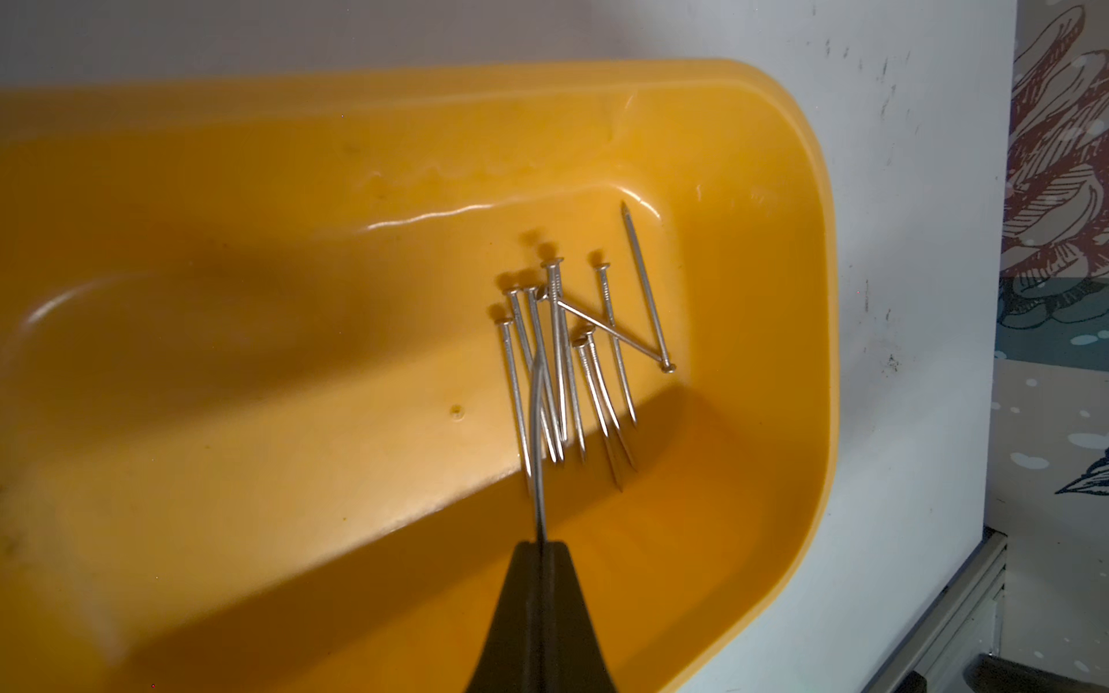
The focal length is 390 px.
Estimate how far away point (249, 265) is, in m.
0.109
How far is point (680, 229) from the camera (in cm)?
16.8
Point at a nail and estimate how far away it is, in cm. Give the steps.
Pixel: (633, 239)
Edge pixels: (621, 201), (669, 372)
Size in the image = sqrt((669 - 621)**2 + (372 - 201)**2) = 178 px
Actual size ~ 7.6 cm
Distance = focal length * actual size / size in the image = 390 * 7.6 / 178 = 16.7 cm
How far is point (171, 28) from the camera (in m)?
0.099
